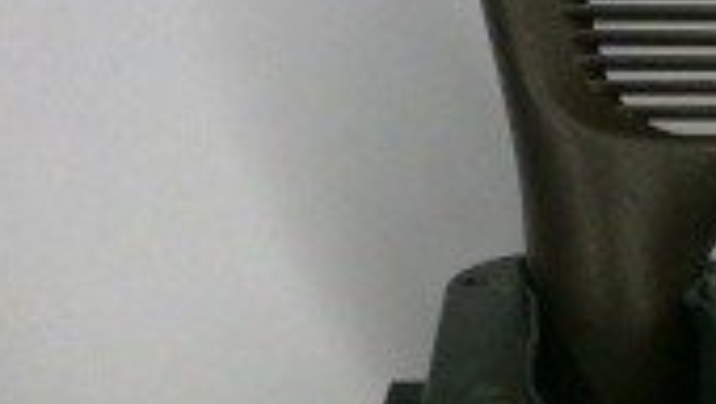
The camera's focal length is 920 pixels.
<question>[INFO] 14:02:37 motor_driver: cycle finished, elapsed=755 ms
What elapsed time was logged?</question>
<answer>The logged elapsed time was 755 ms.</answer>
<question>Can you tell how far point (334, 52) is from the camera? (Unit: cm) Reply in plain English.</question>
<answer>About 17.5 centimeters from the camera.</answer>
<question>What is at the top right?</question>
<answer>It looks like a dark brown comb with thin parallel teeth.</answer>
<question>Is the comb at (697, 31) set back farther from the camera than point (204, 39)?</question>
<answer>No.</answer>
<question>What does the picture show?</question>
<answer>A dark brown comb-like object with thin teeth is held in a dark gripper against a plain pale grey background.</answer>
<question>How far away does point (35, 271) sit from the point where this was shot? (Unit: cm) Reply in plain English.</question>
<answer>Its depth is about 16.7 centimeters.</answer>
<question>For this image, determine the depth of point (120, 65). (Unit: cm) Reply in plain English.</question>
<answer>The depth is 17.9 centimeters.</answer>
